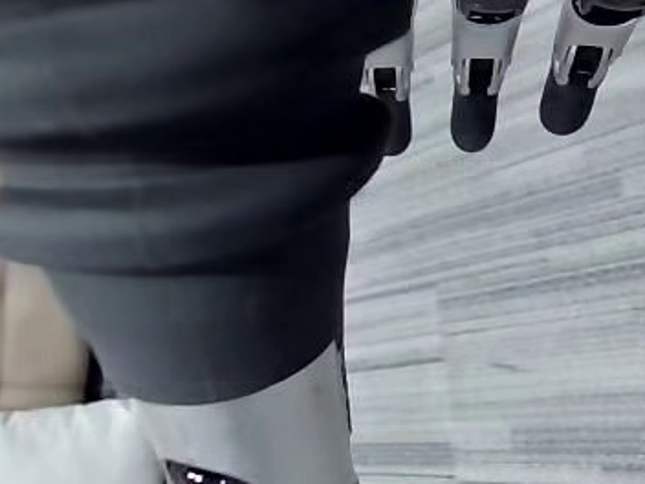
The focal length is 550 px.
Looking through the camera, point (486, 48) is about 15 cm away.
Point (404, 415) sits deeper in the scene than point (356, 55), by 69 cm.
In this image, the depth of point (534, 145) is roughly 67 cm.
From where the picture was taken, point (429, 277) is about 75 cm away.
